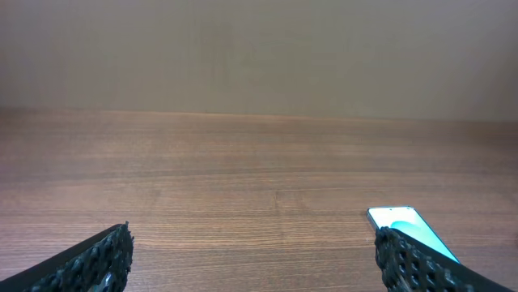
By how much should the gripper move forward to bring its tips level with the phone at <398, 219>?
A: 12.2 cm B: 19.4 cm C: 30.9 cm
B

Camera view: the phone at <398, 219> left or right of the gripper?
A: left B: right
B

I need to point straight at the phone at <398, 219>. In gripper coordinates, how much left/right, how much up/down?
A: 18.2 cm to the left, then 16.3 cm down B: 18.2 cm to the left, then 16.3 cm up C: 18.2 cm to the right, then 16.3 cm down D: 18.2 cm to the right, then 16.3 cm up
C

